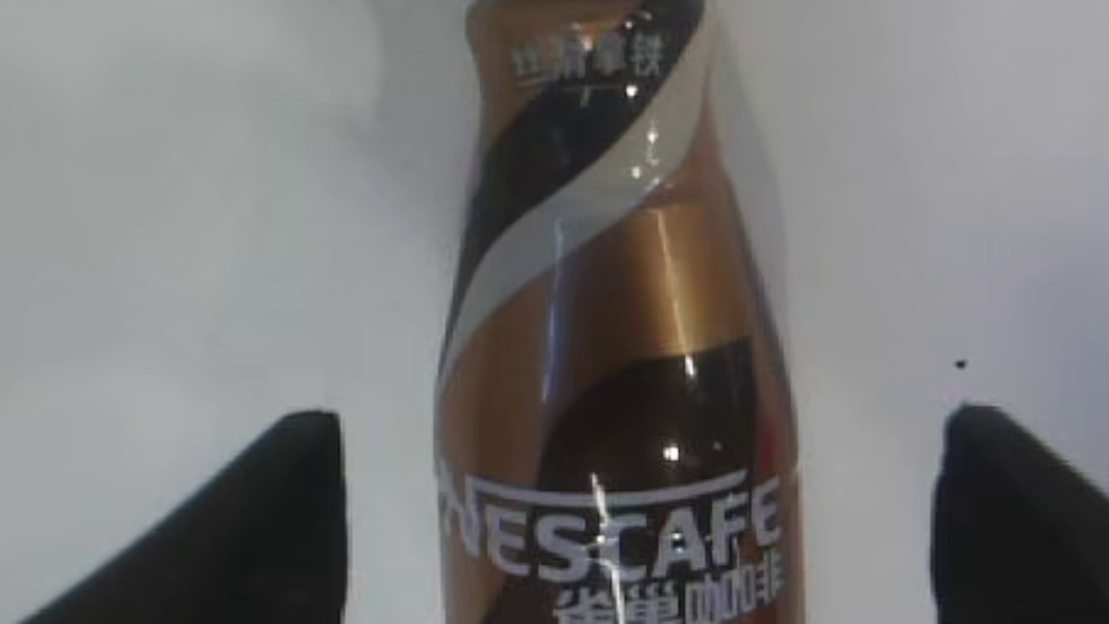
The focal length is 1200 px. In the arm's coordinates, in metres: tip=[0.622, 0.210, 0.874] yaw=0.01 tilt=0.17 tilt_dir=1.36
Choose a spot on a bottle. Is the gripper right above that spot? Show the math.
Bottle: pixel (615, 444)
Going straight down, the gripper lands at: (627, 333)
Error right in the image ≈ -0.002 m
Error up in the image ≈ -0.014 m
Image right, in the arm's axes = (cos(yaw), sin(yaw)) = (cos(0.01), sin(0.01)) = (1.000, 0.010)
Image up, in the arm's axes = (-sin(yaw), cos(yaw)) = (-0.010, 1.000)
Move = error right × image right + error up × image up = -0.002 × (1.000, 0.010) + (-0.014) × (-0.010, 1.000) = (-0.002, -0.014) m
Target = tip + move = (0.622, 0.210) + (-0.002, -0.014) = (0.620, 0.196) m
Length of the move = √((-0.002)² + (-0.014)²) = 0.014 m
Lined up (within 0.02 m)? 0.014 < 0.02, so yes
